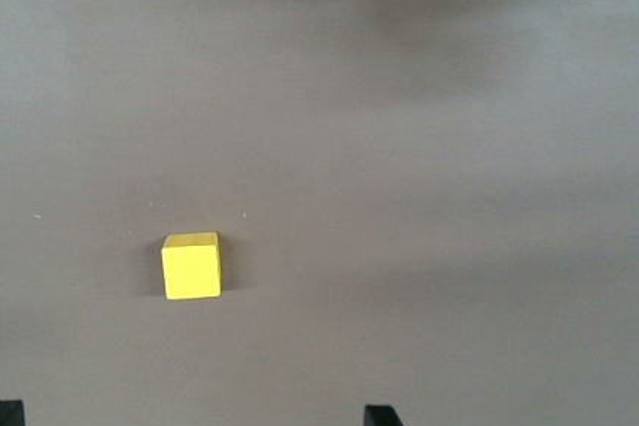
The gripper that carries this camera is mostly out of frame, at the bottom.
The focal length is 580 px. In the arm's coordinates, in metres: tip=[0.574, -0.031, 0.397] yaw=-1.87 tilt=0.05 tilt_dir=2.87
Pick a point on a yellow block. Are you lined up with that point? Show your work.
Yellow block: at (189, 255)
Where the gripper would land: (221, 200)
Error right in the picture: about -0.028 m
Error up in the picture: about -0.040 m
Picture right, in the arm's axes = (cos(yaw), sin(yaw)) = (cos(-1.87), sin(-1.87)) = (-0.295, -0.956)
Picture up, in the arm's axes = (-sin(yaw), cos(yaw)) = (0.956, -0.295)
Move = error right * picture right + error up * picture up = -0.028 * (-0.295, -0.956) + (-0.040) * (0.956, -0.295) = (-0.030, 0.039) m
Target = tip + move = (0.574, -0.031) + (-0.030, 0.039) = (0.544, 0.008) m
Distance to move = sqrt((-0.030)^2 + 0.039^2) = 0.049 m
Lined up (within 0.02 m)? 0.049 >= 0.02, so no
